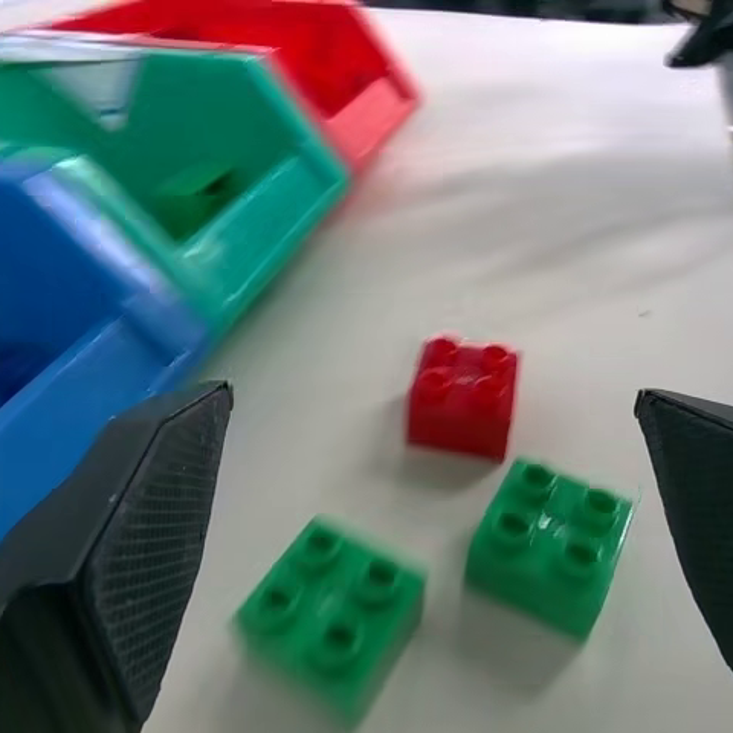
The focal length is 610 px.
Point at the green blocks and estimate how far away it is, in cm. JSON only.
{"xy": [330, 613], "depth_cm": 13.2}
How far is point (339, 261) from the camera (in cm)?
27.5
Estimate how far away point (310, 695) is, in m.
0.13
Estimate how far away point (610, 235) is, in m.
0.29
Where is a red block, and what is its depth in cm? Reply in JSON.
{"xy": [463, 394], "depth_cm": 18.7}
